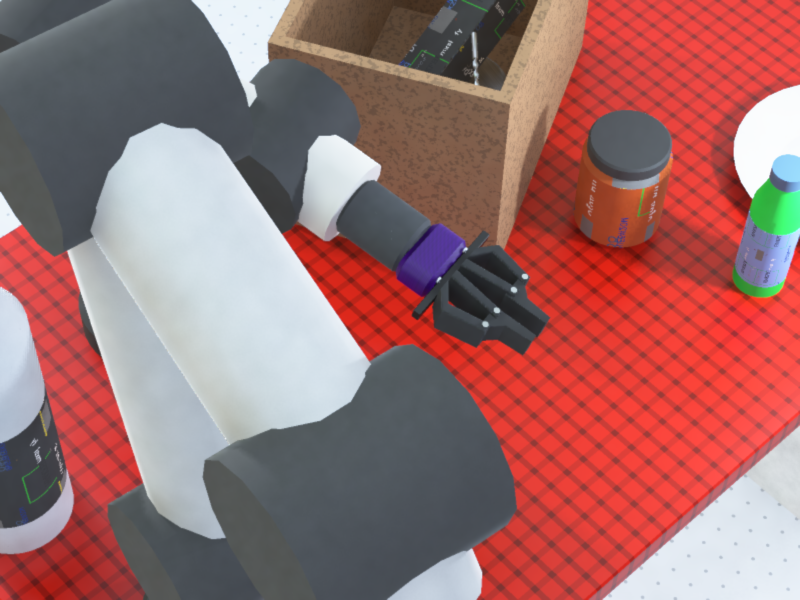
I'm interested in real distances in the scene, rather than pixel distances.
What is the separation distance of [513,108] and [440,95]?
0.058 meters

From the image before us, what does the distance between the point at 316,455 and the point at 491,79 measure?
2.715 ft

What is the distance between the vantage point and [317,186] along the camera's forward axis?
3.991 feet

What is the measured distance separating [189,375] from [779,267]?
0.730 metres

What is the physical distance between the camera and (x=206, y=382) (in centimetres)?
87.6

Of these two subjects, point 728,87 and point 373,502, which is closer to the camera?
point 373,502

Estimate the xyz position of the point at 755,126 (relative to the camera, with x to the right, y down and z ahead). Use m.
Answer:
(0.327, -0.160, 1.601)

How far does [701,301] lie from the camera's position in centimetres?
150.2

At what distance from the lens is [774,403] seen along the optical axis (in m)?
1.440

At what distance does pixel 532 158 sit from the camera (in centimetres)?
155.2

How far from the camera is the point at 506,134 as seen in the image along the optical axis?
136.5cm

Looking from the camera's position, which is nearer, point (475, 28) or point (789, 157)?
point (789, 157)

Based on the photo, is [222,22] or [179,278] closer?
[179,278]

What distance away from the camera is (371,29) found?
64.85 inches

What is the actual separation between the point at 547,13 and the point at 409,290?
0.269m

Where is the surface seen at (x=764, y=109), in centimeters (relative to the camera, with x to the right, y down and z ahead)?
(33.8, -17.7, 161.1)

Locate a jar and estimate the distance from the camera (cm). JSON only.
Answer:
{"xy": [623, 178], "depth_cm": 146.0}

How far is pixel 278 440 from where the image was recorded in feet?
2.774
